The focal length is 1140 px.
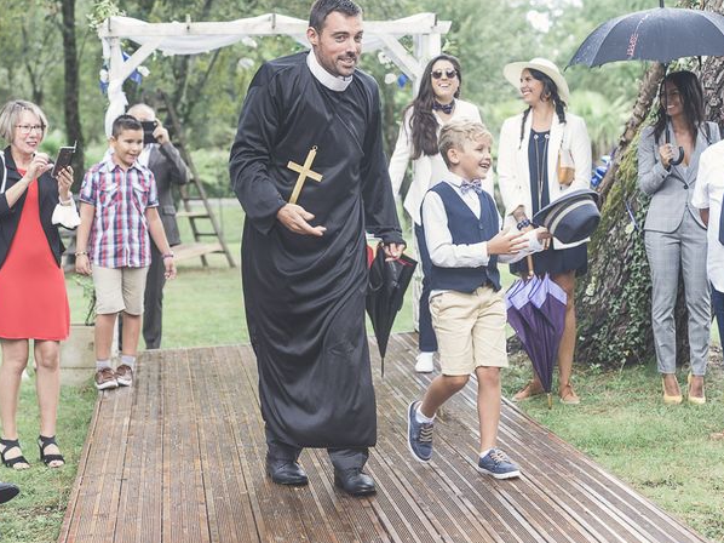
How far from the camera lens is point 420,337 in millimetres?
8082

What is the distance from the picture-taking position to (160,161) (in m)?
9.16

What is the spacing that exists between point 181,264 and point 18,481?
13.3 meters

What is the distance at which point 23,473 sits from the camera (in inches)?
243

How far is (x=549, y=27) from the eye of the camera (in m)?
34.2

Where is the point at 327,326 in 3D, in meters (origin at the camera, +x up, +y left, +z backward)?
(-0.25, 0.16, -5.23)

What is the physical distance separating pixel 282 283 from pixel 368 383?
61 centimetres

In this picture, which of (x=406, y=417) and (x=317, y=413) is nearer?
(x=317, y=413)

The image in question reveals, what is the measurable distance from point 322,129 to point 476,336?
4.12ft

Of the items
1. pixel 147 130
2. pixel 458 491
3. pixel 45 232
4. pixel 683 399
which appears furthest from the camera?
pixel 147 130

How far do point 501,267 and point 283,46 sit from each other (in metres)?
4.86

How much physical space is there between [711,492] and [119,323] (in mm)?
5057

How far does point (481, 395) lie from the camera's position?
216 inches

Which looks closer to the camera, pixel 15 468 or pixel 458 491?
pixel 458 491

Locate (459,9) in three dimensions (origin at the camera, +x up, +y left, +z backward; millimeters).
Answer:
(6097, -2267, -26455)

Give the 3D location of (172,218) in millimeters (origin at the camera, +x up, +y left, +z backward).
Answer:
(422, 1518, -9099)

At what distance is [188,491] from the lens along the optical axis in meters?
5.30

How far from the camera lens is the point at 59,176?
20.2 feet

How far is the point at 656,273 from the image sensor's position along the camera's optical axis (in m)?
7.13

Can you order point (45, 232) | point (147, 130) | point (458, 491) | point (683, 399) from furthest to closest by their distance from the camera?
point (147, 130) > point (683, 399) > point (45, 232) > point (458, 491)

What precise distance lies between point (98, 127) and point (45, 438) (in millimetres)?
29393

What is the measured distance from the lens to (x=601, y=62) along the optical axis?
6.71 m

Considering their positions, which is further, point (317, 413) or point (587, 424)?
point (587, 424)
